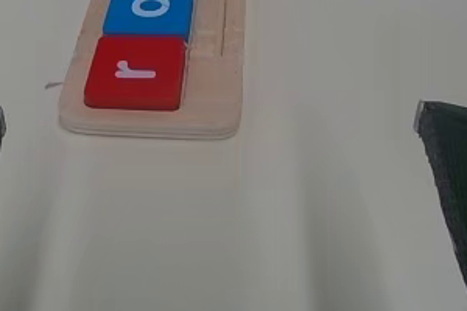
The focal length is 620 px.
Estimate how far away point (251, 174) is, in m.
0.18
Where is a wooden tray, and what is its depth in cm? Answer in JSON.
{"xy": [210, 111], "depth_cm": 19.5}
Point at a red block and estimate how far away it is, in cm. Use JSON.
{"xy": [137, 72], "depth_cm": 20.4}
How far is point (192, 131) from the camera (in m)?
0.19
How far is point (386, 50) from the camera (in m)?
0.21
